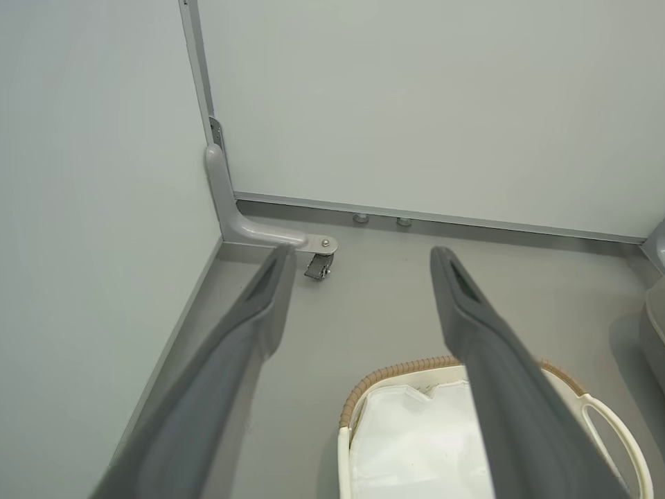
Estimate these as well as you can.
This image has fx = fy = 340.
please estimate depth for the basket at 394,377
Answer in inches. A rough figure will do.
I'd estimate 15 in.

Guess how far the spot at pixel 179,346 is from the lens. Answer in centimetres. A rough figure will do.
56 cm or so.

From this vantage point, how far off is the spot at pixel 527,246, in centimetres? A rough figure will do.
Somewhere near 77 cm.

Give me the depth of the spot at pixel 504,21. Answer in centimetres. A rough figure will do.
Roughly 45 cm.

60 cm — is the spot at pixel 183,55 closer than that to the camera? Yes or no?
Yes.

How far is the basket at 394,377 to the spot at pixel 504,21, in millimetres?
About 511 mm.

